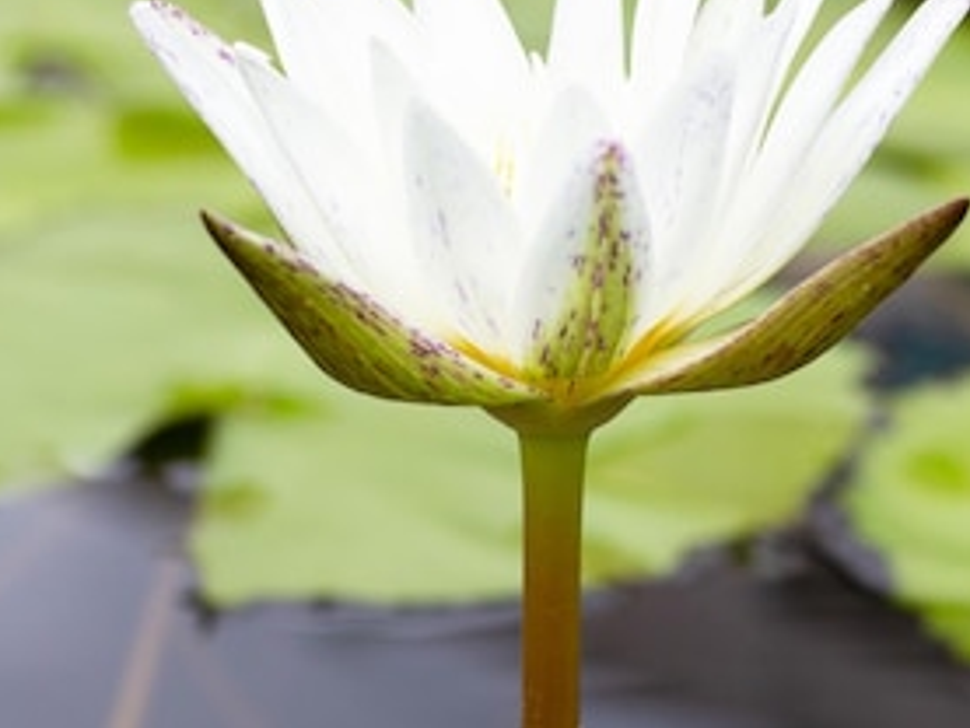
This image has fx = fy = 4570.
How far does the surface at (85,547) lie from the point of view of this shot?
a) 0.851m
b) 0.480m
a) 0.851m
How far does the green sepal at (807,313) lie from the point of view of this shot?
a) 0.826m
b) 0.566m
b) 0.566m
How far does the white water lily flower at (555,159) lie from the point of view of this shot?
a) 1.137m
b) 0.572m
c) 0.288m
b) 0.572m
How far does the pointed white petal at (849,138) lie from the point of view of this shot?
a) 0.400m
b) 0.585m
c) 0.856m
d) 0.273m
b) 0.585m
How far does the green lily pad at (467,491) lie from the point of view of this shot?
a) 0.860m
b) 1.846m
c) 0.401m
a) 0.860m
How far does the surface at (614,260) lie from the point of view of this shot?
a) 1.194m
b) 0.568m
b) 0.568m
